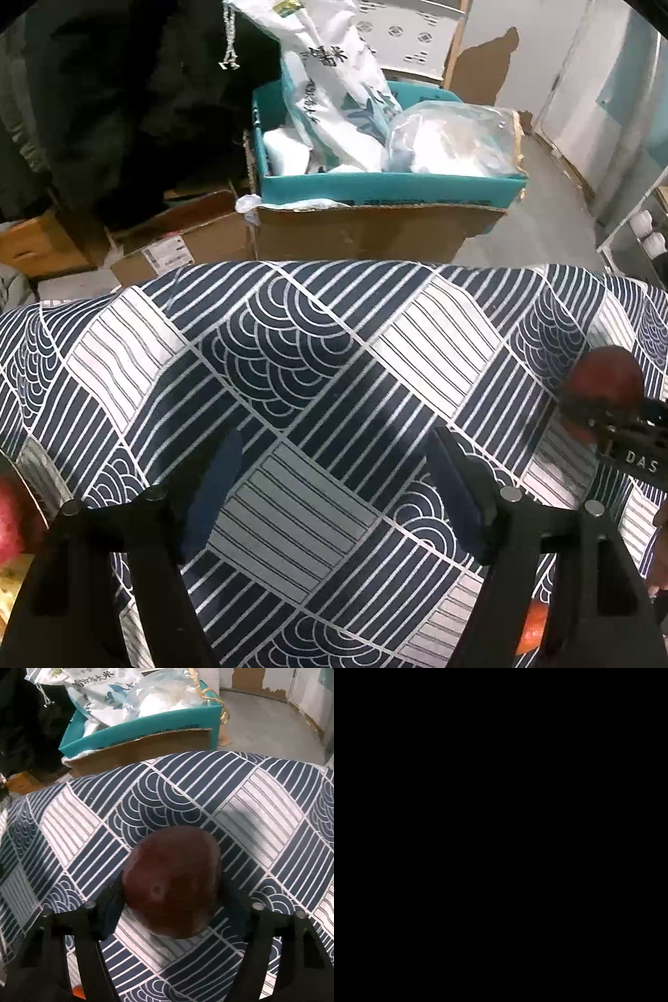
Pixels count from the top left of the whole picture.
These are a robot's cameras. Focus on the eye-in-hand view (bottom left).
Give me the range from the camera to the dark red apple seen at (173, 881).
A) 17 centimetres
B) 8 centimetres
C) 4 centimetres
B

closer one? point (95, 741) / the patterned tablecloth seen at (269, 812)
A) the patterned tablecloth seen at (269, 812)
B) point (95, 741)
A

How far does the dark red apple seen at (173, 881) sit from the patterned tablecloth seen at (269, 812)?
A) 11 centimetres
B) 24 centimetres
A

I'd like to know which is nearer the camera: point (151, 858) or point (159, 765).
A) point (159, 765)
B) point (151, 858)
B

